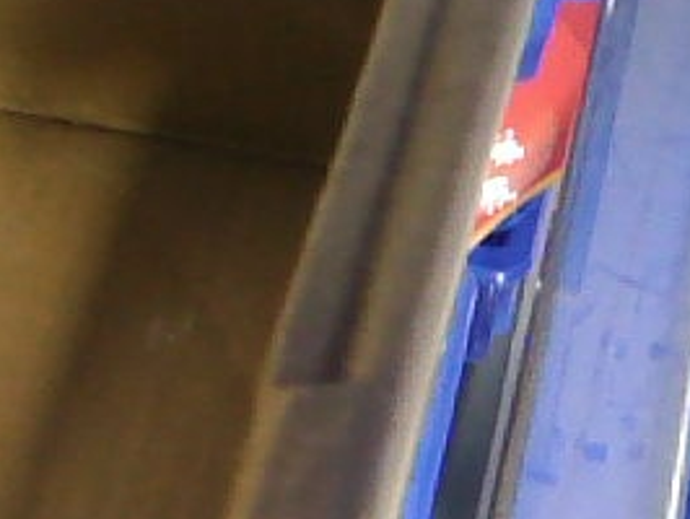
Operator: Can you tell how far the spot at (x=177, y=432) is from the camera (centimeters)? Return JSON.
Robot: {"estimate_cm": 29.0}
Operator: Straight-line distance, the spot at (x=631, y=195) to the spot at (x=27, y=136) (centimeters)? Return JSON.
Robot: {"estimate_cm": 15.3}
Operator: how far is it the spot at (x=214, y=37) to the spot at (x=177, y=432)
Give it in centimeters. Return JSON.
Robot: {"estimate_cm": 9.0}
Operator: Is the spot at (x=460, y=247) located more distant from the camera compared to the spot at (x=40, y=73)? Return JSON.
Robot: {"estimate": false}
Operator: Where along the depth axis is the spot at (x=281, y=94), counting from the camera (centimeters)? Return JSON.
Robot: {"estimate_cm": 30.5}
